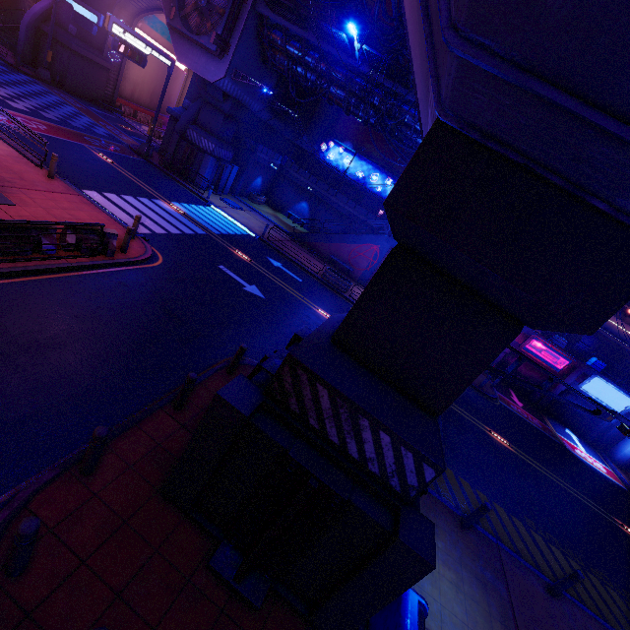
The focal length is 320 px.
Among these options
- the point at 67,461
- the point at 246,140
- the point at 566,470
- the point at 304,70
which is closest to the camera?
the point at 67,461

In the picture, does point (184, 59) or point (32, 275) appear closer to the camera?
point (32, 275)

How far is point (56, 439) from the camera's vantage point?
19.3 ft

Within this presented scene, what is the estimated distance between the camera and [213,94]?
945 inches

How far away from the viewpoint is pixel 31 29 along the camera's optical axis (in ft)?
95.5

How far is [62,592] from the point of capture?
4.26 metres

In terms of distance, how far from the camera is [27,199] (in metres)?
11.5

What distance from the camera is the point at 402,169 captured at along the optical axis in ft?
123

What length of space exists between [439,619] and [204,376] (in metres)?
7.79

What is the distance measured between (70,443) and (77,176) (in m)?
15.6

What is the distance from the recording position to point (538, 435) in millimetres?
20391

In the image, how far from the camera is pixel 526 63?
2.01 m

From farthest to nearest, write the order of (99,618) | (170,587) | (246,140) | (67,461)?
(246,140) → (67,461) → (170,587) → (99,618)

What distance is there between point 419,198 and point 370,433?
137 inches

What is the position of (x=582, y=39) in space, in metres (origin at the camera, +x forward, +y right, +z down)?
(1.61, 1.37, -1.41)

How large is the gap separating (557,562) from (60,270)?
18.7 m

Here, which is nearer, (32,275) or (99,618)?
(99,618)

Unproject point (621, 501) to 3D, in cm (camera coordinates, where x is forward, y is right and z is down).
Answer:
(1847, 1798, 1094)

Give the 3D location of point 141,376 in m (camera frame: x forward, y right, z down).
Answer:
(8.03, -4.43, 1.57)

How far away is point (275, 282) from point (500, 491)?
566 inches

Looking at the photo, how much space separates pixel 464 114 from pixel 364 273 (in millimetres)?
25029

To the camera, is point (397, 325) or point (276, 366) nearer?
point (397, 325)

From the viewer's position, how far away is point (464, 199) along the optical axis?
3.79 metres
